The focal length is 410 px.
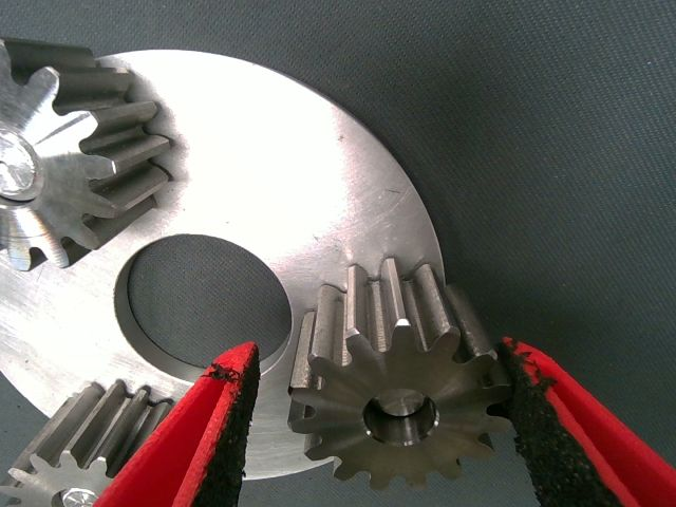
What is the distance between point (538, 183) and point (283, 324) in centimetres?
7.9

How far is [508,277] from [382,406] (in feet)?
0.166

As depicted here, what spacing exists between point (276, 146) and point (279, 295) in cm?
4.3

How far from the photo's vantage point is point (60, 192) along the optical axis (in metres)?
0.075

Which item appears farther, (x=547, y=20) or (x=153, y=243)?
(x=153, y=243)

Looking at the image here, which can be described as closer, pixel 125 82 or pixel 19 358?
pixel 125 82

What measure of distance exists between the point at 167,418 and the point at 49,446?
64 mm

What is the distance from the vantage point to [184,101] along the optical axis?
0.090m

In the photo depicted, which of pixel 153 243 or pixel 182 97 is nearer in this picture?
pixel 182 97

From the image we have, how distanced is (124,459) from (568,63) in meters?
0.148

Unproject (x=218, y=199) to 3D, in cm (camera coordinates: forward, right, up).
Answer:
(9.9, -3.1, 1.2)

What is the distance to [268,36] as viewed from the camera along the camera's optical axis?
8.9cm

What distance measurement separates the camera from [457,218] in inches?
4.17

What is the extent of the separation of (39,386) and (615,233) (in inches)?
6.82

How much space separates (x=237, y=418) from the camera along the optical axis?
0.251 feet

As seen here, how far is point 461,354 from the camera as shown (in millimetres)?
83

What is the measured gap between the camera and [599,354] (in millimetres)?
124

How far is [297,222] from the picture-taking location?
10.1 centimetres

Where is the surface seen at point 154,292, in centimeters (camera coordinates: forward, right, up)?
(11.7, -5.5, -1.3)

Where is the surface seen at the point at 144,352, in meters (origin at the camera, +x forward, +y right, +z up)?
(0.120, -0.060, -0.031)

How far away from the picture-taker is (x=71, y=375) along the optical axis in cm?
12.2
